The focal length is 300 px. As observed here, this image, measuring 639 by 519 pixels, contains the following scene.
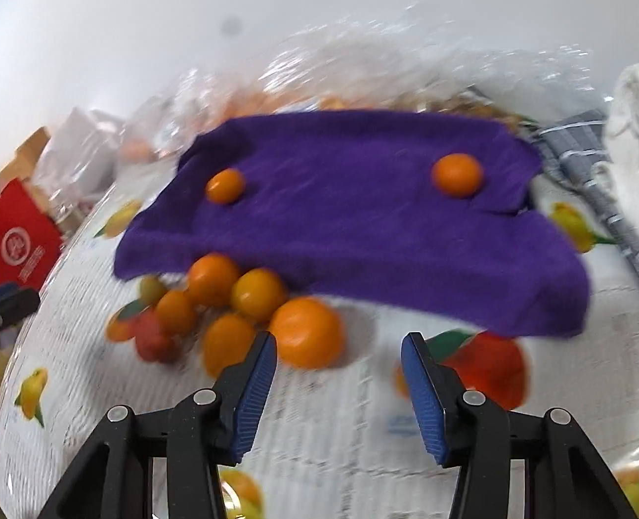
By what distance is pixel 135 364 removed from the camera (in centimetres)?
19.3

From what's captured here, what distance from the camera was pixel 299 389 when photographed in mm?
167

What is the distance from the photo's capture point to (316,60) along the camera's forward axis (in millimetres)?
323

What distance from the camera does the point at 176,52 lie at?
39.2 centimetres

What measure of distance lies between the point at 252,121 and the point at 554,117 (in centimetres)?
38.6

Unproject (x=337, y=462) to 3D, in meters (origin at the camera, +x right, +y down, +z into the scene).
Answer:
(0.008, 0.107, 0.135)

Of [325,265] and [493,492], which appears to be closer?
[493,492]

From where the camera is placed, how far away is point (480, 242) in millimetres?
202

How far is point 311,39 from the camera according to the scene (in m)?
0.318

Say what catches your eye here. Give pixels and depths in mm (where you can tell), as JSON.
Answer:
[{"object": "biggest orange", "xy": [307, 333], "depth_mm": 154}, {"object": "purple cloth", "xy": [358, 212], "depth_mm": 245}, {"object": "grey checked cloth", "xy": [630, 232]}]

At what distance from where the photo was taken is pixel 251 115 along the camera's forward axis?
35.1 centimetres

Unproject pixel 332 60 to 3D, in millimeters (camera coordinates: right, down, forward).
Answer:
(12, -248, 320)

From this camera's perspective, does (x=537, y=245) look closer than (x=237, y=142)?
Yes

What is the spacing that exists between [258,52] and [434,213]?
360 millimetres

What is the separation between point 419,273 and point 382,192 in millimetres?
110

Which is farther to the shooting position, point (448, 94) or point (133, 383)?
point (448, 94)

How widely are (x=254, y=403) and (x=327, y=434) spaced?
0.284 feet

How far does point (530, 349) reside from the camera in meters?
0.149
